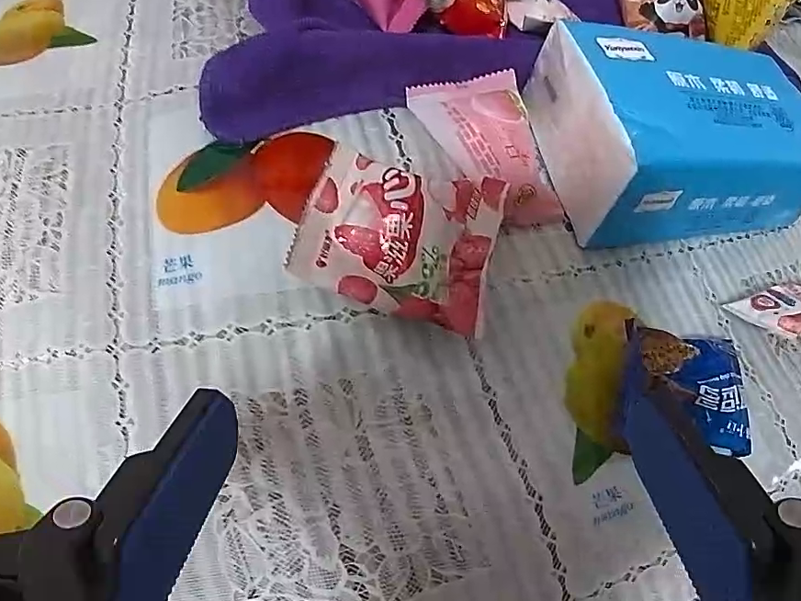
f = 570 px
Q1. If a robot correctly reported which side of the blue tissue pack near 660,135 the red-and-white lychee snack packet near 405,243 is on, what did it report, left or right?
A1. Left.

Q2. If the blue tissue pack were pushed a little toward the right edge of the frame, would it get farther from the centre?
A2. Yes.

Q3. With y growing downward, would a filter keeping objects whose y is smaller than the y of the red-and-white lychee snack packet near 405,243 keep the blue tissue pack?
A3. Yes.

